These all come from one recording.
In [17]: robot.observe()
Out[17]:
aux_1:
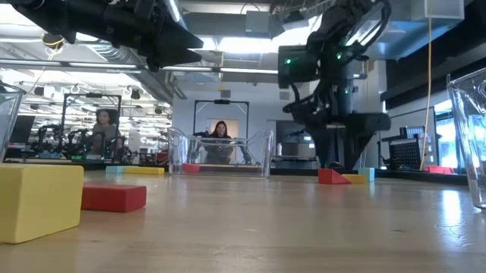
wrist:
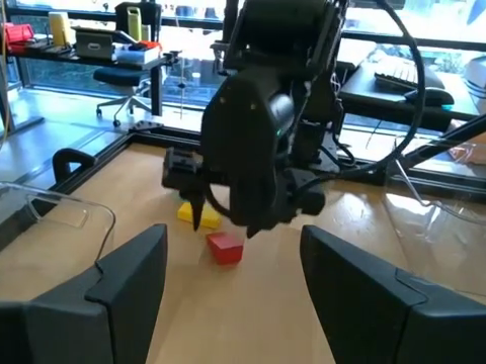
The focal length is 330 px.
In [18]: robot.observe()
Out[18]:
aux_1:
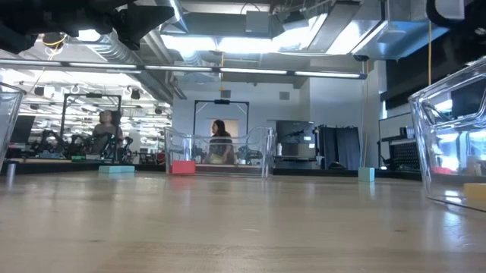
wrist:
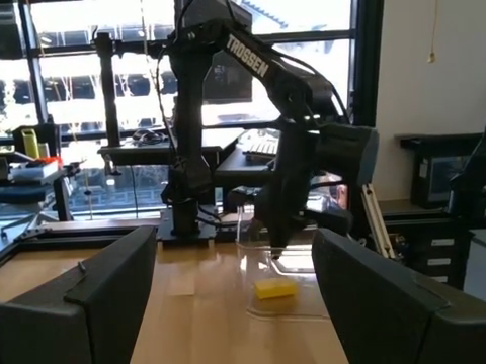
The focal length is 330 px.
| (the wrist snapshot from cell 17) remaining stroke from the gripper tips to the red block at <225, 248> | 27cm |
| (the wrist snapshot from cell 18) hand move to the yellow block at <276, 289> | right: 11cm, down: 28cm, forward: 33cm |
